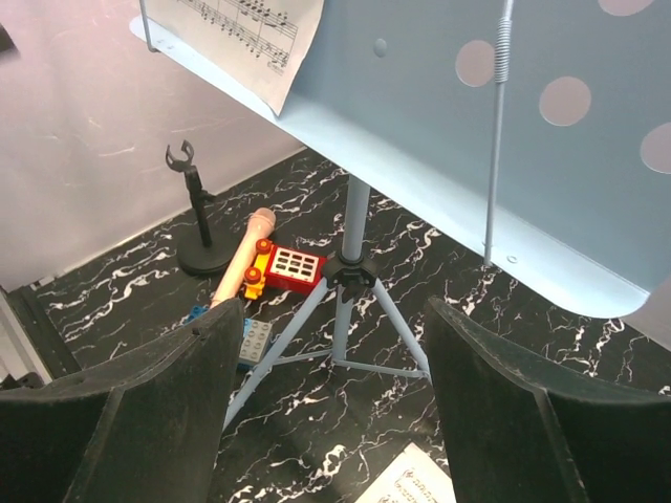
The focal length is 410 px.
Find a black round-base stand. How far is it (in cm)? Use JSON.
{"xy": [199, 259], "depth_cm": 72.7}
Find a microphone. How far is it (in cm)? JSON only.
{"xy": [262, 220], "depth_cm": 76.2}
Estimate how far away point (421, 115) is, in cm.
21.7
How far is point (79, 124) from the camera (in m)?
0.639
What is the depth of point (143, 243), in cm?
76.4
